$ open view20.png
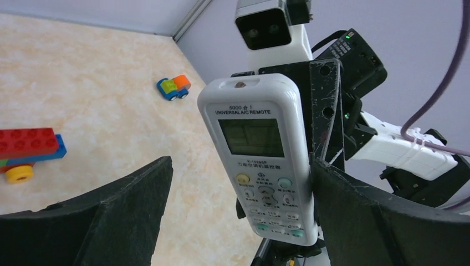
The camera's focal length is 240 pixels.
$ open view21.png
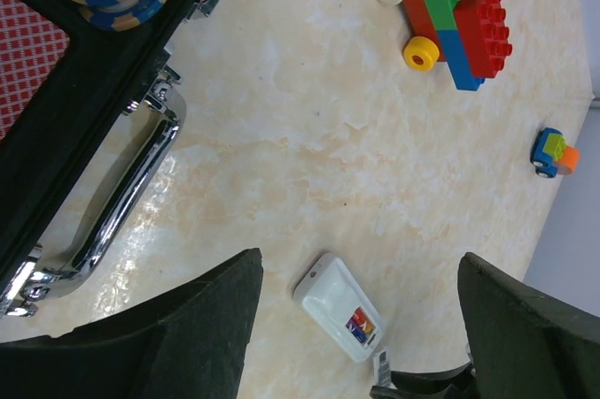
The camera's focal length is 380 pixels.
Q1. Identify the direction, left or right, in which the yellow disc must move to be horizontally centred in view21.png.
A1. Left

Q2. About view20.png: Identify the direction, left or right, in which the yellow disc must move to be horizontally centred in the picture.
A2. Right

